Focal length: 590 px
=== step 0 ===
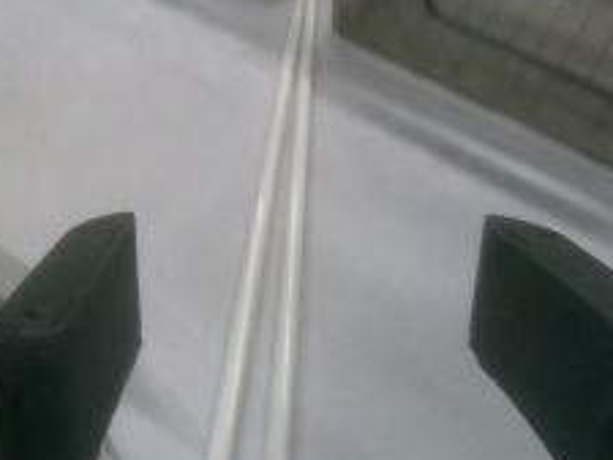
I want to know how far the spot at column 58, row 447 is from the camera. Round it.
about 7 cm
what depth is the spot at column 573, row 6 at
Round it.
about 16 cm
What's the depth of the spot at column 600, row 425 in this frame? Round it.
about 7 cm
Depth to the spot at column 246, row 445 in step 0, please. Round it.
about 17 cm
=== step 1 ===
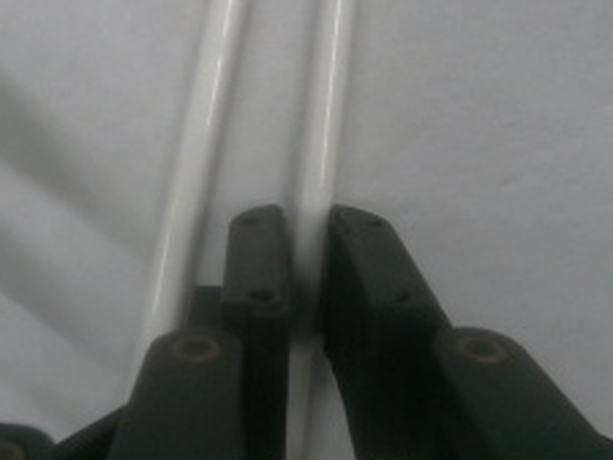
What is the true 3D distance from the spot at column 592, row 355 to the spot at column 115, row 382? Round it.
about 9 cm
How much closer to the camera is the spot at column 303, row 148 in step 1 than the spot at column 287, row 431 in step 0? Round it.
6 cm
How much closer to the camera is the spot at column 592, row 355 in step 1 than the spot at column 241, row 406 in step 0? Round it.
5 cm
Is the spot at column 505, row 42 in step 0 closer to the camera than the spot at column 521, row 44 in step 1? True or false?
false
